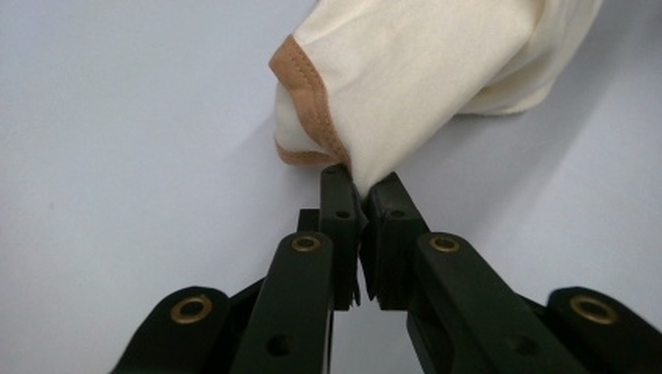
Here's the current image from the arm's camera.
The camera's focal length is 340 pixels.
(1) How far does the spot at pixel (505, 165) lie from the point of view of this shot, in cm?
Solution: Approx. 14.1 cm.
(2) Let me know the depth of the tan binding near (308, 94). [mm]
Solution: Approx. 101 mm.
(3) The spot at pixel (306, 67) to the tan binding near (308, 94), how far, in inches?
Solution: Approx. 0.3 in.
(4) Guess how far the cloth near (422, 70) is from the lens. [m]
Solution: Approx. 0.094 m.
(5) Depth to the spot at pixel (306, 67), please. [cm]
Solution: Approx. 9.9 cm.
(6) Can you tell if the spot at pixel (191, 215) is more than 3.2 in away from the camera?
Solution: Yes.
